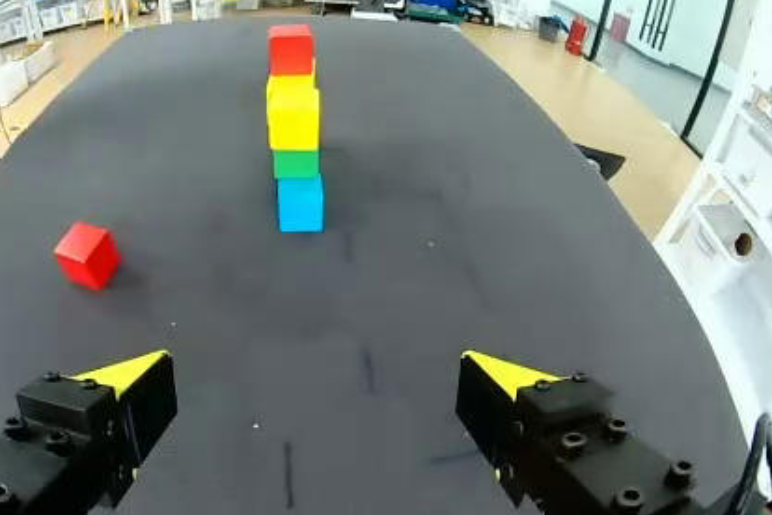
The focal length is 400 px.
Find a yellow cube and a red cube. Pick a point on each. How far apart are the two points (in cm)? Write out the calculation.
Yellow cube: pixel (291, 107), depth: about 23.0 cm
Red cube: pixel (88, 256), depth: about 20.9 cm
Offset across the image: about 15.4 cm
Depth offset = 23.0 - 20.9 = 2.1 cm
Straight-line distance = sqrt(offset across the image^2 + depth offset^2) = sqrt(15.4^2 + 2.1^2) = 15.5 cm
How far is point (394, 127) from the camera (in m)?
0.39
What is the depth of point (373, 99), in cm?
43.6
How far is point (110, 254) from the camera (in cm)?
23.2
